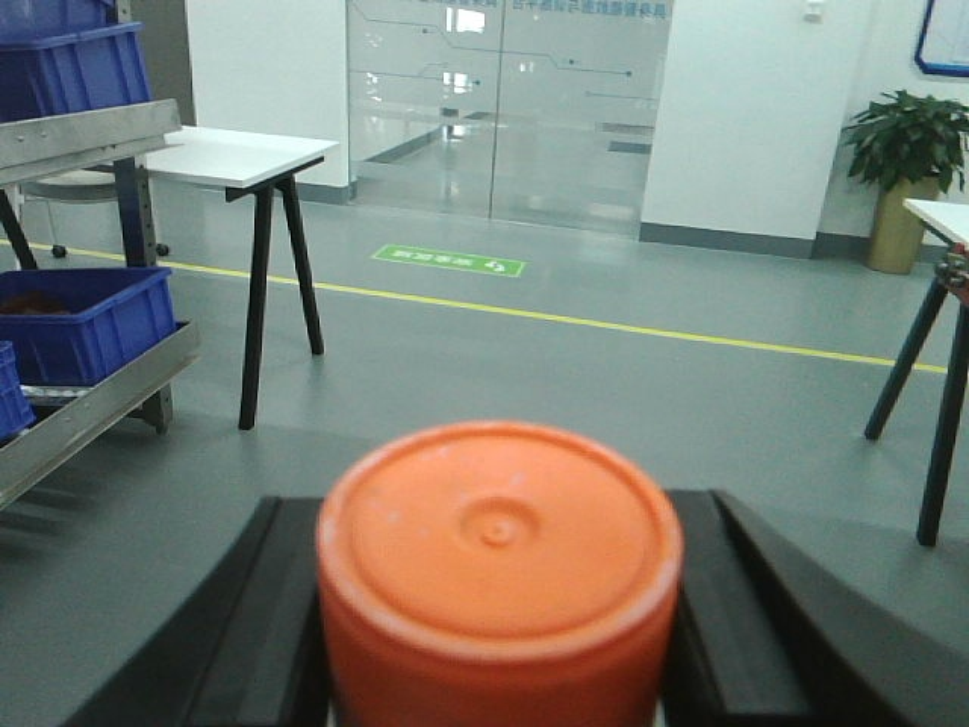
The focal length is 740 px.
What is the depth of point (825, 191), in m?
4.174
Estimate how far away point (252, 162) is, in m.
2.087
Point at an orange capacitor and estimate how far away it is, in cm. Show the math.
Pixel: (498, 562)
Edges: (318, 574), (682, 574)
Apparent size = 682 - 318 = 364 px
Actual size: about 4.0 cm
Depth = focal length * actual size / apparent size = 740 * 4.0 / 364 = 8.1 cm
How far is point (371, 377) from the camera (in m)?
2.526
